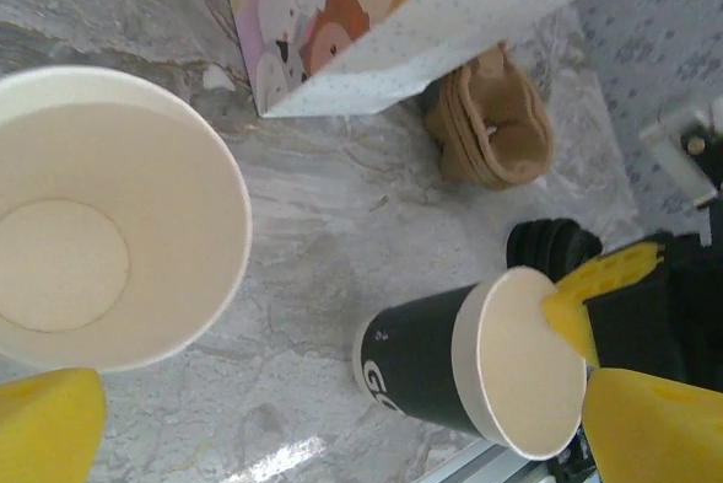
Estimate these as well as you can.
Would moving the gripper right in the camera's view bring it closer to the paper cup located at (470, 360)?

yes

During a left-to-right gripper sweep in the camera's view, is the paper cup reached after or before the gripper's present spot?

after

